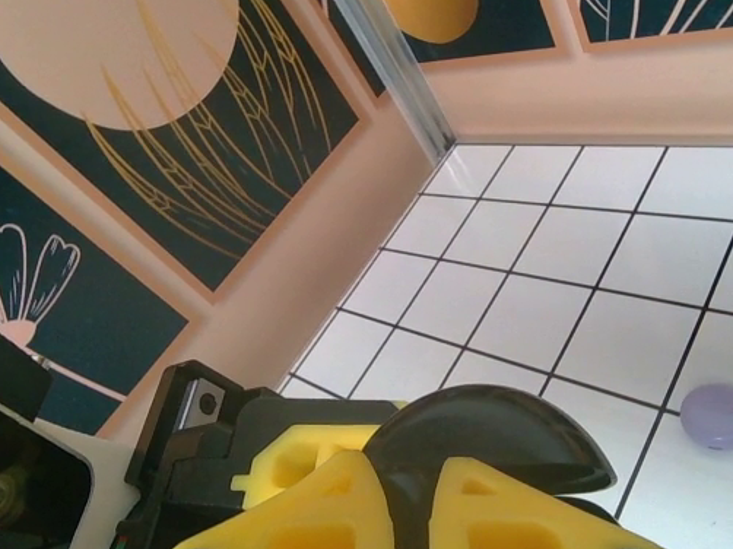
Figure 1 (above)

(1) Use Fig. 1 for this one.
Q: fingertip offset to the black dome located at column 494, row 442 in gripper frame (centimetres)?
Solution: 1.4 cm right, then 0.4 cm up, then 0.8 cm forward
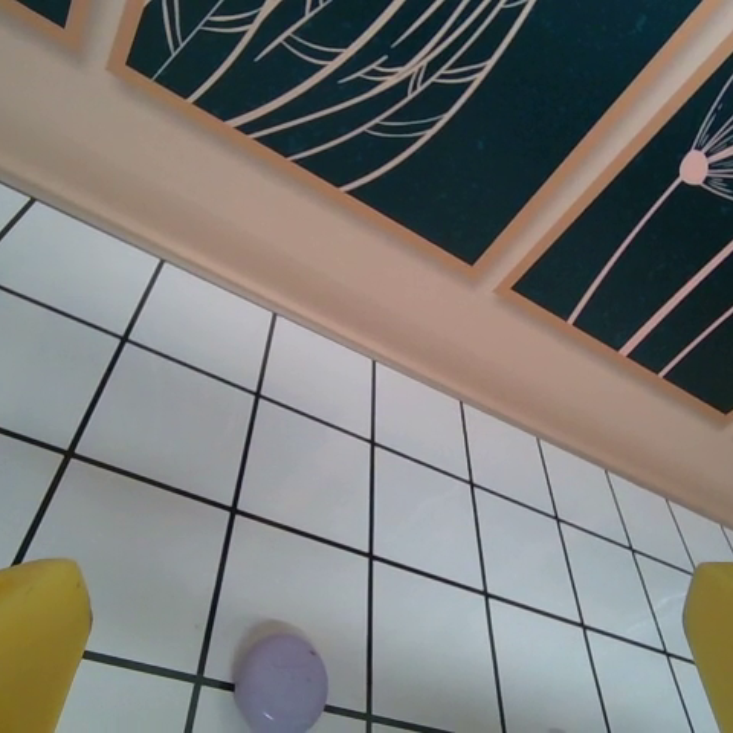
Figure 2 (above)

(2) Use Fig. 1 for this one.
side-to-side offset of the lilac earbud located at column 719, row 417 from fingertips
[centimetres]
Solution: 22.5 cm right
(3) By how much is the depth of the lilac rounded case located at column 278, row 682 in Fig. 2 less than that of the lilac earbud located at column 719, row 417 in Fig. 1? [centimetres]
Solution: 10.8 cm
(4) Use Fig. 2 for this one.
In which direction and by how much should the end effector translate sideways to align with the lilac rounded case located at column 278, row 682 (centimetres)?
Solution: 5.2 cm left
